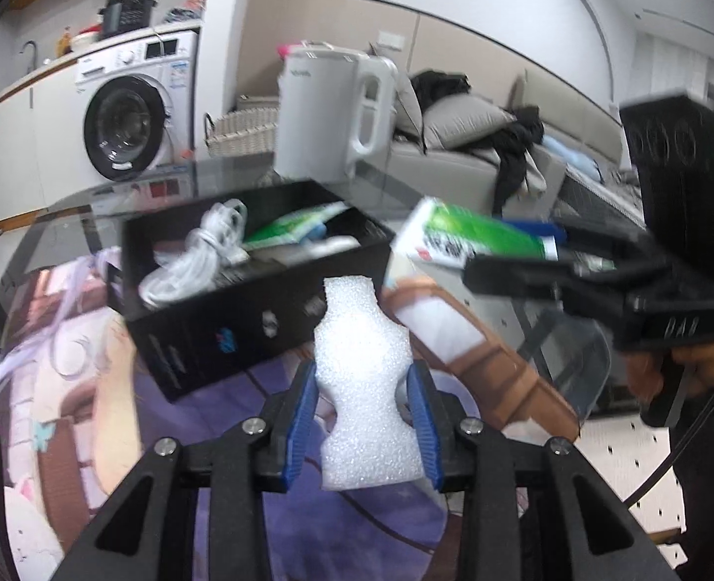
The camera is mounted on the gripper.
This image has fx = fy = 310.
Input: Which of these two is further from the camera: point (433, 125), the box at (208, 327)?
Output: Point (433, 125)
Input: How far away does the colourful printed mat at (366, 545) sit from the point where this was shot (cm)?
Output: 11.6 cm
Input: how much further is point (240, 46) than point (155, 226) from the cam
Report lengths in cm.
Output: 102.6 cm
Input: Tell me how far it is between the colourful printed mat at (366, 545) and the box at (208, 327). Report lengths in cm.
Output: 14.4 cm
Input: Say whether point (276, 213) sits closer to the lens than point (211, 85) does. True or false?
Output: True
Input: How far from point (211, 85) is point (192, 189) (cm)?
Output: 97.9 cm
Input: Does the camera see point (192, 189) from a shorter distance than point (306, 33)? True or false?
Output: True
